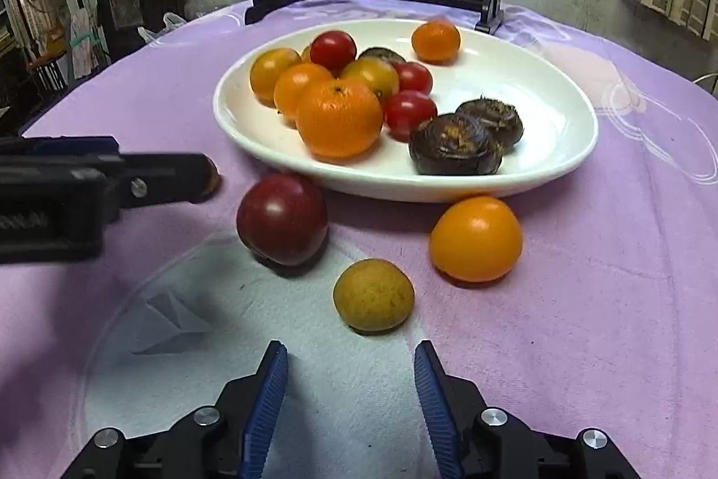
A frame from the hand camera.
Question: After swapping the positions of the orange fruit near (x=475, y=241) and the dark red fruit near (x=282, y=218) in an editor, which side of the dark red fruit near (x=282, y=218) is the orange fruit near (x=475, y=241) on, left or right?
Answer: Left.

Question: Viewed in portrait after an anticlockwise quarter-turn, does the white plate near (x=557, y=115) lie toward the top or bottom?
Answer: Top.

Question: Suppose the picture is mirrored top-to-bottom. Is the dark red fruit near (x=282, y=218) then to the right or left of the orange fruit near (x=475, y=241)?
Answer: Left.

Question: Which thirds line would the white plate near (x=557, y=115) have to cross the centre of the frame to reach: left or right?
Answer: Left.

